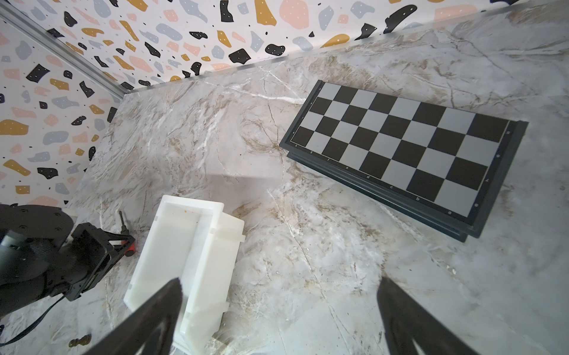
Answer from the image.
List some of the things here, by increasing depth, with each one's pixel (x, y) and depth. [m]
black and white checkerboard: [445, 160]; 0.215 m
white plastic bin: [191, 241]; 0.355 m

